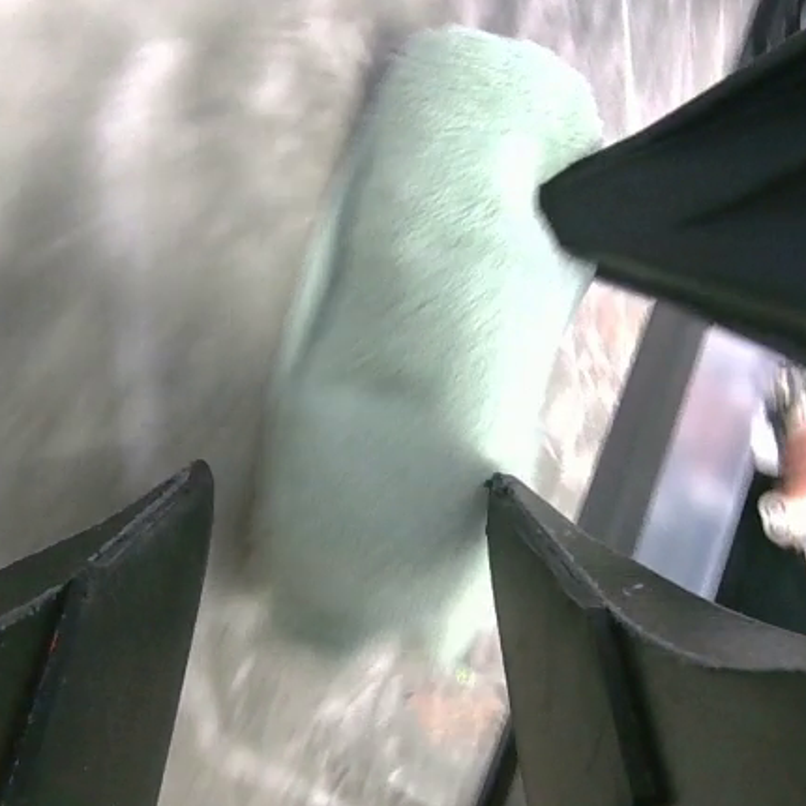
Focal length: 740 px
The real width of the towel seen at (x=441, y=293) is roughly 6 centimeters.
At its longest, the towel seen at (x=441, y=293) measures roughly 14 centimeters.
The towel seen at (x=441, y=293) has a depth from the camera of 16 centimeters.
